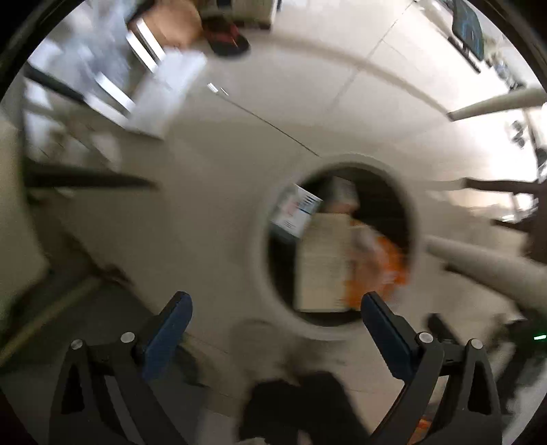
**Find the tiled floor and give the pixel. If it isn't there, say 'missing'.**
column 219, row 161

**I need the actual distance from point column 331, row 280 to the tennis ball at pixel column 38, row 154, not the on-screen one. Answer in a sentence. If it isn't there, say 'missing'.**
missing

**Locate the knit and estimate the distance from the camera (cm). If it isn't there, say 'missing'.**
missing

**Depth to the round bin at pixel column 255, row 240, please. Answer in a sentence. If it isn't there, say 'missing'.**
The round bin at pixel column 255, row 240 has a depth from the camera of 25.9 centimeters.

